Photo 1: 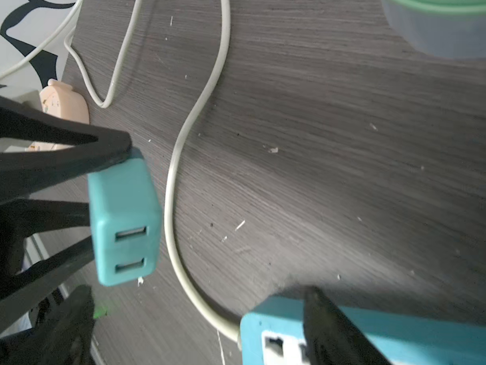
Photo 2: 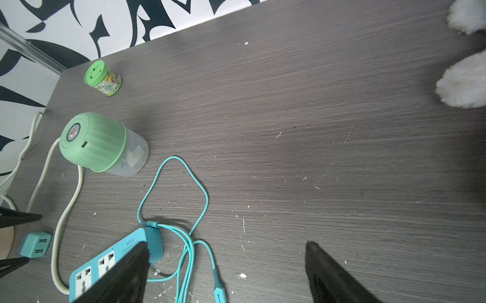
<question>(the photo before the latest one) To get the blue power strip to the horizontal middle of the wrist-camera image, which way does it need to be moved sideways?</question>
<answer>left</answer>
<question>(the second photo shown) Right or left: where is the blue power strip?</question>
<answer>left</answer>
